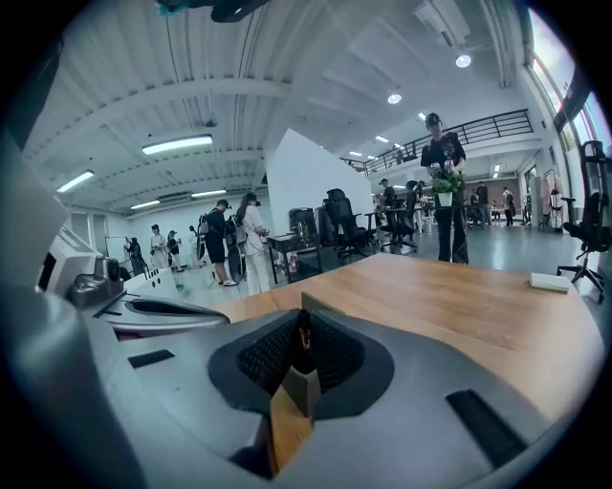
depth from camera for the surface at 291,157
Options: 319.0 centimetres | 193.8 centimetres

319.0 centimetres

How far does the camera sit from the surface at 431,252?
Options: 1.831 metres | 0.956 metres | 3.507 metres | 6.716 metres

1.831 metres

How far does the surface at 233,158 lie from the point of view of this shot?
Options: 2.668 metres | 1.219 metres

2.668 metres

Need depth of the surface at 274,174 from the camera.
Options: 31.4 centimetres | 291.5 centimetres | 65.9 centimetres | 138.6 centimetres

291.5 centimetres

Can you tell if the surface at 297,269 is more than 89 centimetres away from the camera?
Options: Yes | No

Yes

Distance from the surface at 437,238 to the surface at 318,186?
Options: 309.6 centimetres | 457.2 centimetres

309.6 centimetres

